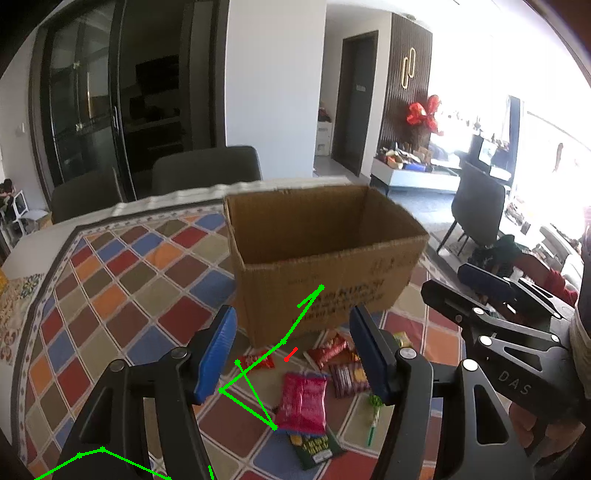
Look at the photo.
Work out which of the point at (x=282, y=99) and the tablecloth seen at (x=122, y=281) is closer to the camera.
The tablecloth seen at (x=122, y=281)

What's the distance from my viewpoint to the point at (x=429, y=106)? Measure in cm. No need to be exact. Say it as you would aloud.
One hundred ninety-nine centimetres

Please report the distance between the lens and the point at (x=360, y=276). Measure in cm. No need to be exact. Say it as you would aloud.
Twenty-four centimetres

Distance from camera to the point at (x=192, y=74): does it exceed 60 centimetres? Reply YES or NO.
YES

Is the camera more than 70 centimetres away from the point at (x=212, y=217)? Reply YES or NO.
NO

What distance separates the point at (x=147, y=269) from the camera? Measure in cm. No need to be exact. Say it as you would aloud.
Thirty-eight centimetres

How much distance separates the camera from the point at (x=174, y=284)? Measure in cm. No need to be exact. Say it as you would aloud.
Thirty-five centimetres

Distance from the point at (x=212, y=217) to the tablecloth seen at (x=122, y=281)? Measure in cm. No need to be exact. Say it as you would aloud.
Twenty-seven centimetres

